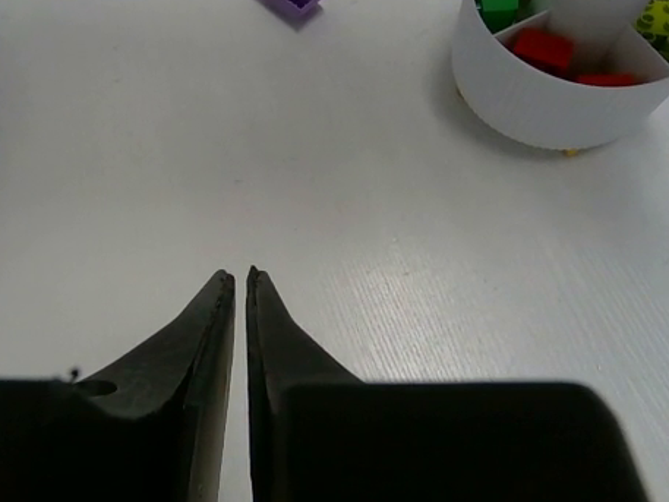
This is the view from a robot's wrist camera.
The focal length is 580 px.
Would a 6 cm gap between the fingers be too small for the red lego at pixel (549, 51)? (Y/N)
N
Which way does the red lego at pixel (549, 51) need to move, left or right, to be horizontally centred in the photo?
left
